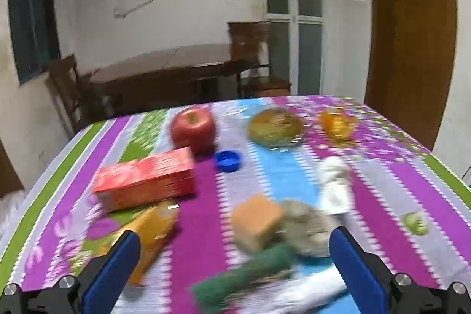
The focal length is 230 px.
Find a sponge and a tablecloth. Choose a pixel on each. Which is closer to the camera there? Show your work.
Sponge: pixel (258, 221), depth ≈ 21.3 cm
Tablecloth: pixel (386, 190), depth ≈ 27.7 cm
Comparison: 21.3 < 27.7
Closer to the camera: sponge
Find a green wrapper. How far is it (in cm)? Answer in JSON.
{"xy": [241, 284], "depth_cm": 17.3}
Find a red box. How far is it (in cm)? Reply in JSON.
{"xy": [146, 179], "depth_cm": 26.9}
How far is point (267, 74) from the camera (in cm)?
229.3
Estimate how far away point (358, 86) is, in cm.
204.8
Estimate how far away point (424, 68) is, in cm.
131.4
